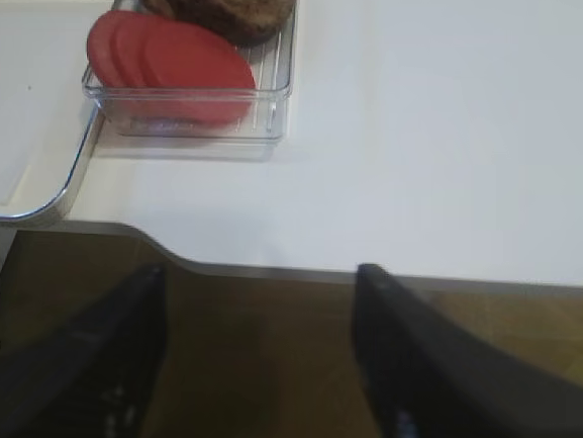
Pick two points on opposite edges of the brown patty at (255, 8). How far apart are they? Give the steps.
True size ≈ 8.0 cm
Opposite edges: (191, 8), (292, 8)
Size in pixels = 292 - 191 = 101 px
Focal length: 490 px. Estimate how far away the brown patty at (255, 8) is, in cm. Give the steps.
Distance = focal length * true size / size in pixels = 490 * 8.0 / 101 = 38.8 cm
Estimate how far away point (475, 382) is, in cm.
6.7
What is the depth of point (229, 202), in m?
0.316
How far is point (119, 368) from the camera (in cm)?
8.7
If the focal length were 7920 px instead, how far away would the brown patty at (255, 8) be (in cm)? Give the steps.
Distance = focal length * true size / size in pixels = 7920 * 8.0 / 101 = 627.3 cm
